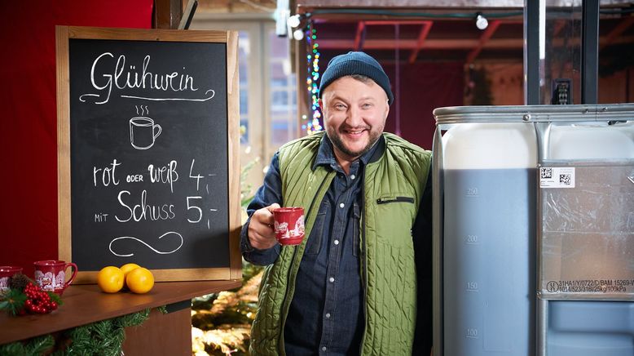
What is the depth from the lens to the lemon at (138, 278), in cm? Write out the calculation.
Edges: (125, 280), (154, 280)
Actual size parallel to the image plane ≈ 8.8 cm
Size in pixels = 154 - 125 = 29 px
Focal length ≈ 590 px
Depth = focal length × actual size / size in pixels = 590 × 8.8 / 29 = 179.0 cm
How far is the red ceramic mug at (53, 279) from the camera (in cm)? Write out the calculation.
Edges: (34, 271), (78, 271)
Actual size parallel to the image plane ≈ 12.5 cm
Size in pixels = 78 - 34 = 44 px
Depth = focal length × actual size / size in pixels = 590 × 12.5 / 44 = 167.6 cm
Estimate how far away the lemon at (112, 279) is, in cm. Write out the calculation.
Edges: (97, 279), (124, 279)
Actual size parallel to the image plane ≈ 8.4 cm
Size in pixels = 124 - 97 = 27 px
Depth = focal length × actual size / size in pixels = 590 × 8.4 / 27 = 183.6 cm
